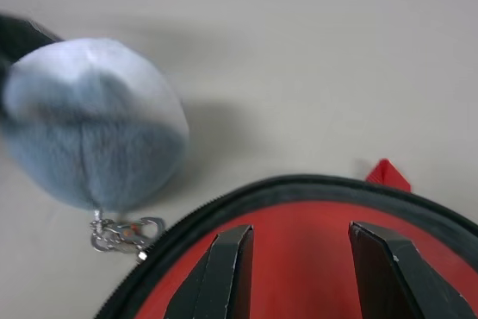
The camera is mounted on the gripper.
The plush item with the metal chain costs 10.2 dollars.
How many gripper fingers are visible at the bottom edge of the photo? Two gripper fingers.
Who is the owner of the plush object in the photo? The photo cannot show this.
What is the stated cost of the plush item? The stated cost of the plush item is 10.2 dollars.
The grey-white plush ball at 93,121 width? 2.7 in.
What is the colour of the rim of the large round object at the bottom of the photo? Black.
